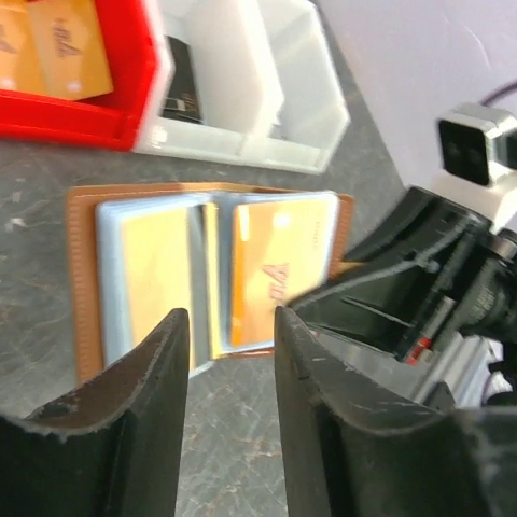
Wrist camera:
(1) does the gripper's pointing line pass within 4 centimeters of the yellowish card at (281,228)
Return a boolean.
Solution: False
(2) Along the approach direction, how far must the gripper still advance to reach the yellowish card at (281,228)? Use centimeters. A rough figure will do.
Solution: The approach-axis offset between the TCP and the yellowish card at (281,228) is 9 centimeters.
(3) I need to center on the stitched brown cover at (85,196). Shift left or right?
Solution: Compared with the jaws, the stitched brown cover at (85,196) is off to the left.
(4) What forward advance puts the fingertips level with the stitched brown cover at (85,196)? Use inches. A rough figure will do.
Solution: Only counting the approach direction, the stitched brown cover at (85,196) is forward of the fingertip plane by 2 inches.
